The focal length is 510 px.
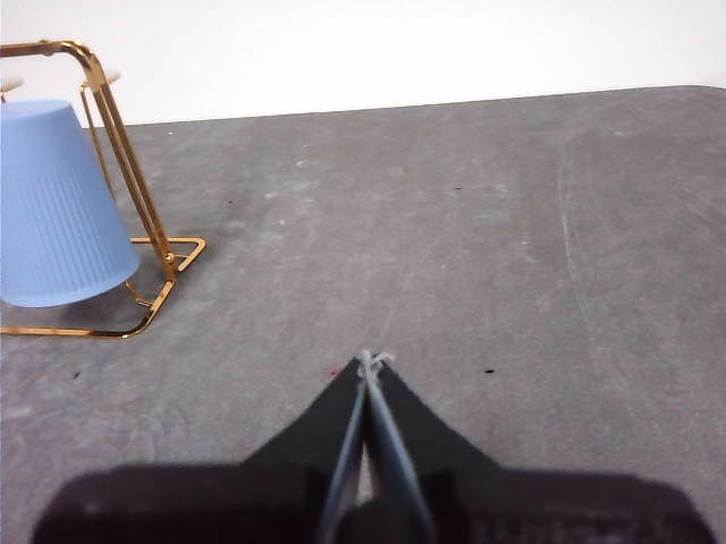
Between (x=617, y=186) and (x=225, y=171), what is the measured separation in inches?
15.77

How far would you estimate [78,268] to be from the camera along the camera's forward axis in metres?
0.302

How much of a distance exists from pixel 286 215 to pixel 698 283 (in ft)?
1.070

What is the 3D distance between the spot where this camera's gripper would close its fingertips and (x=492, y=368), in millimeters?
172

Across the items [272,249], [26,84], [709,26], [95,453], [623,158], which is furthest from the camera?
[26,84]

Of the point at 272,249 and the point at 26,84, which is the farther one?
the point at 26,84

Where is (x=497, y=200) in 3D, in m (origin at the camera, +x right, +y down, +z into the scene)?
(0.113, -0.063, 0.460)

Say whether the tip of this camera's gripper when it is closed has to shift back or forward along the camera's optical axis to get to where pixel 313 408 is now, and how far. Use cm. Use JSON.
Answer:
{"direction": "back", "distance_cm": 3.5}

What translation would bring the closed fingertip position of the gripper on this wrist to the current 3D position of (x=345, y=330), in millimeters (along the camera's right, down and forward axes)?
(-17, 13, 193)

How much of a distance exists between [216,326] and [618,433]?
0.245m

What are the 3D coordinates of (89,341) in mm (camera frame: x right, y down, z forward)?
(-186, 47, 338)

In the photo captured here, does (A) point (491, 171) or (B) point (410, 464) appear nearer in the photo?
(B) point (410, 464)

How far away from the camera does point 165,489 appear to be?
5.4cm

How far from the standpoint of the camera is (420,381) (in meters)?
0.285

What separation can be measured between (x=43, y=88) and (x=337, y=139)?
45.3 centimetres

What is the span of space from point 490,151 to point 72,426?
45.8 cm

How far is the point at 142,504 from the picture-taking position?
5.2cm

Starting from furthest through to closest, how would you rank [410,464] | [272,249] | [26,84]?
[26,84] → [272,249] → [410,464]

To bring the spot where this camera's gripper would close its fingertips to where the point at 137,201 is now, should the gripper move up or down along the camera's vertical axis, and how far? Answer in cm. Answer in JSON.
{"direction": "up", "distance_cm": 7.3}

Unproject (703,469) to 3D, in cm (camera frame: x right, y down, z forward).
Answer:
(14.8, 8.9, 22.8)

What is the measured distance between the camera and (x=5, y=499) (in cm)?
24.3

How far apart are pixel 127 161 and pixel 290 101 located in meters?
0.425

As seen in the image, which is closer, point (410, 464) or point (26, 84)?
point (410, 464)

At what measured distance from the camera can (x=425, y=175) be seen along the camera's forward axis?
20.47 inches

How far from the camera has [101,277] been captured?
12.31 inches

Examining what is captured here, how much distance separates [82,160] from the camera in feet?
0.979

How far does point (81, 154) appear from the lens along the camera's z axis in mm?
298
